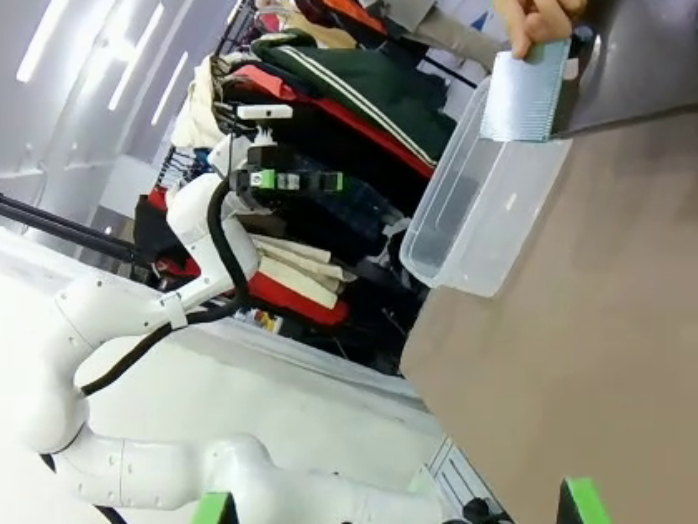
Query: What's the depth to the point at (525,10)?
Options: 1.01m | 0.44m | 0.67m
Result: 0.44m
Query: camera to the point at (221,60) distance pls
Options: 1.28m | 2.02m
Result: 2.02m
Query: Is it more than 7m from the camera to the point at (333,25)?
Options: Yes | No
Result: No
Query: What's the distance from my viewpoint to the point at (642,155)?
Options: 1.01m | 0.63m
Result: 0.63m
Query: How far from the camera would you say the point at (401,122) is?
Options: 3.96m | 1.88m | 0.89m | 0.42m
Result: 1.88m
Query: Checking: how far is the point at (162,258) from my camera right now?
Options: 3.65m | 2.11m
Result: 2.11m
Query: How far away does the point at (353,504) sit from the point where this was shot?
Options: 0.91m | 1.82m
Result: 0.91m
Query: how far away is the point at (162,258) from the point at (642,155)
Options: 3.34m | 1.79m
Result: 1.79m
